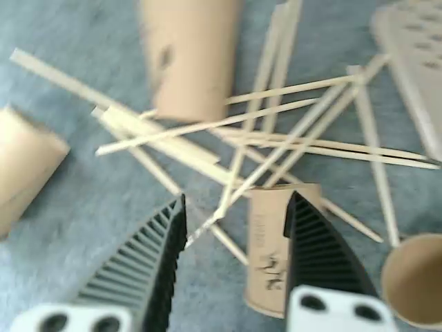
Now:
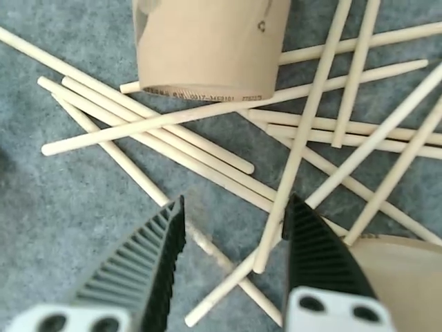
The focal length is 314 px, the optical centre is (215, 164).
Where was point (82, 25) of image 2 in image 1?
[117, 79]
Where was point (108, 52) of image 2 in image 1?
[133, 93]
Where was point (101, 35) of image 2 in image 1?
[129, 83]
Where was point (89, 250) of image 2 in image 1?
[120, 209]
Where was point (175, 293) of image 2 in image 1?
hidden
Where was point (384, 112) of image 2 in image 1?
[291, 128]
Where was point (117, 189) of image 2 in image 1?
[137, 173]
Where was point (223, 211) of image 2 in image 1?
[200, 186]
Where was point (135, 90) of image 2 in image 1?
[149, 115]
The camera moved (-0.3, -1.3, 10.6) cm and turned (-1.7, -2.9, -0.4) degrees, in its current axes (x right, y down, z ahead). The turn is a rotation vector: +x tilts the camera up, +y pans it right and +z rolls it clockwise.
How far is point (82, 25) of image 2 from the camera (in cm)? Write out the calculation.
In image 1: (117, 79)
Lens distortion: small
Without the rotation = (117, 79) rotated by (1.7, 2.9, 0.4) degrees = (134, 70)
Parallax in x = 134 - 82 = 52 px
Pixels from centre = 134 - 215 = -81 px
Depth = (focal length * move right - pixels from centre * move ahead) / parallax = (314 * (-0.3) - (-81) * 10.6) / 52 = (-94.2 - (-858.6)) / 52 = 764.4 / 52 = 14.7 cm
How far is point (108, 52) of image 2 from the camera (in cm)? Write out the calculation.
In image 1: (133, 93)
Lens distortion: small
Without the rotation = (133, 93) rotated by (1.7, 2.9, 0.4) degrees = (150, 84)
Parallax in x = 150 - 108 = 42 px
Pixels from centre = 150 - 215 = -65 px
Depth = (focal length * move right - pixels from centre * move ahead) / parallax = (314 * (-0.3) - (-65) * 10.6) / 42 = (-94.2 - (-689)) / 42 = 594.8 / 42 = 14.2 cm
